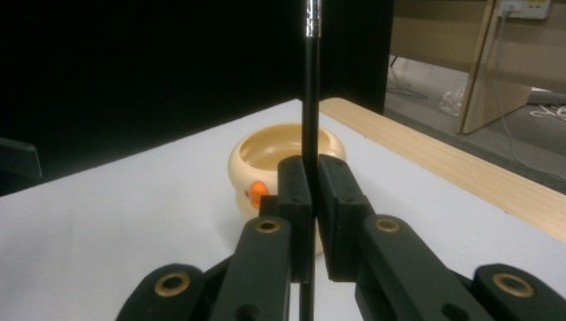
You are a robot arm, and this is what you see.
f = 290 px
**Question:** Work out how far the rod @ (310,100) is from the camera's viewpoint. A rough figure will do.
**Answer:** approximately 9 centimetres

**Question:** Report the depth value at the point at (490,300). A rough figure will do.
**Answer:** approximately 5 centimetres

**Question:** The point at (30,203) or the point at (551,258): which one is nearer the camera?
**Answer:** the point at (551,258)

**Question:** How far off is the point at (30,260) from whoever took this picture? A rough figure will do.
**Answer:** approximately 31 centimetres

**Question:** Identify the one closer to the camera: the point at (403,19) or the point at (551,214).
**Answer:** the point at (551,214)

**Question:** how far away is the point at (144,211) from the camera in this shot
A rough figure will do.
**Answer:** approximately 36 centimetres

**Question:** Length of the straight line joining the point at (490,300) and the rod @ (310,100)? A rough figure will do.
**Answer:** approximately 7 centimetres

